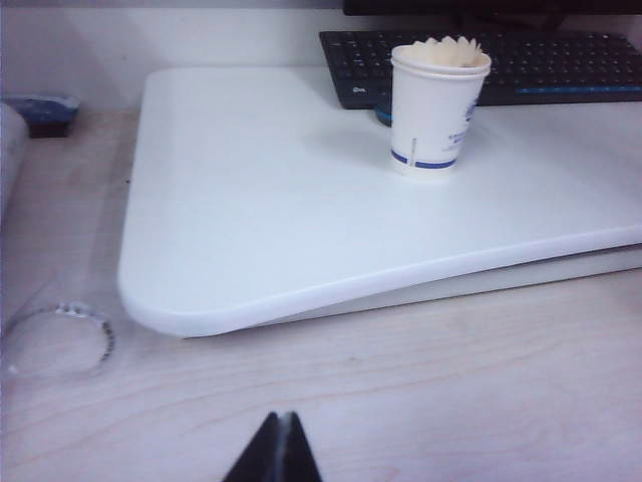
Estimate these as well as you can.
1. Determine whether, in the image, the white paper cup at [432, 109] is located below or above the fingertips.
Above.
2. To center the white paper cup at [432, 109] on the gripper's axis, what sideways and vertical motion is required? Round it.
8 cm to the right; 0 cm up.
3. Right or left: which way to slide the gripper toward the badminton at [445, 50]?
Right.
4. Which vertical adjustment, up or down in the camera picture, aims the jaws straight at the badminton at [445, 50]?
Up.
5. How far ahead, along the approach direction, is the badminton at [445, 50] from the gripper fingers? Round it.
31 cm.
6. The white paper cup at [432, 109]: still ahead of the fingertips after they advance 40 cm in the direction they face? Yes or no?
No.
